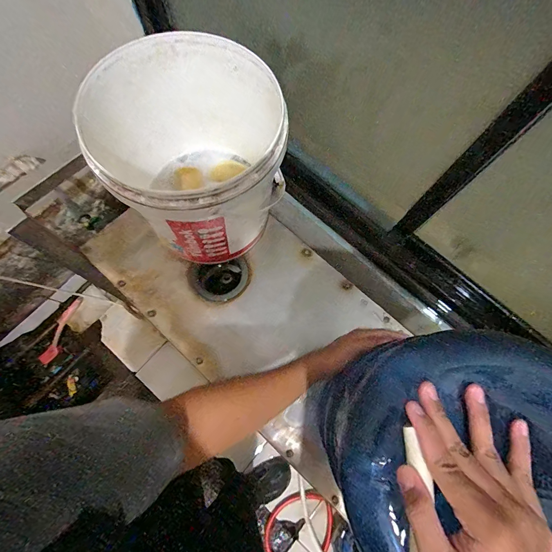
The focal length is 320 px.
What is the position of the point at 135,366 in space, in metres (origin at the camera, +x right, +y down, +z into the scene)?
(-0.583, 0.375, 1.315)

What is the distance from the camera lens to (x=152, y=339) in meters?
1.340

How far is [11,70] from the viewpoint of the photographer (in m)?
0.608

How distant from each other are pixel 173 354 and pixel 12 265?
2.131 ft

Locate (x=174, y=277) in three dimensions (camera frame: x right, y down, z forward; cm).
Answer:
(-22.4, 0.4, 69.9)

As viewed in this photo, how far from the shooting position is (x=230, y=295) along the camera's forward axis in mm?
709

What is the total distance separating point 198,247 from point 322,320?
31.8 cm

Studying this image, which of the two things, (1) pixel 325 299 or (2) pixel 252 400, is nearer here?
(2) pixel 252 400

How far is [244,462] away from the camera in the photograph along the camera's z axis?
4.026 feet

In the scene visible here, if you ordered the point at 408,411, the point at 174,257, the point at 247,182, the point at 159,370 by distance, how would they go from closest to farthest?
1. the point at 408,411
2. the point at 247,182
3. the point at 174,257
4. the point at 159,370

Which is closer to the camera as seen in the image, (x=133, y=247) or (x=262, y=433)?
(x=262, y=433)

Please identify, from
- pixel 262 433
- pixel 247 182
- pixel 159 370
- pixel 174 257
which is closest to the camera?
pixel 247 182

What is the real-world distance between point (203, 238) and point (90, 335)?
111.3 cm

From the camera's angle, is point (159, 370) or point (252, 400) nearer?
point (252, 400)

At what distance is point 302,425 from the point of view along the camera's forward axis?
62.6 cm

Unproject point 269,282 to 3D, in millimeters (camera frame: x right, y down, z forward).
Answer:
(-15, 15, 719)

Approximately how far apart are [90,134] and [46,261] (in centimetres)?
77.3

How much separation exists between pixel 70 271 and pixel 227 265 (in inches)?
35.10

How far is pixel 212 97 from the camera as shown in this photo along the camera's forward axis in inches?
25.45

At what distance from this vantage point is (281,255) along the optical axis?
2.437ft

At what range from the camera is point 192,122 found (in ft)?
2.231

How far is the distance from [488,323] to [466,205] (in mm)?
397

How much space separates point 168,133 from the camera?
2.188 ft
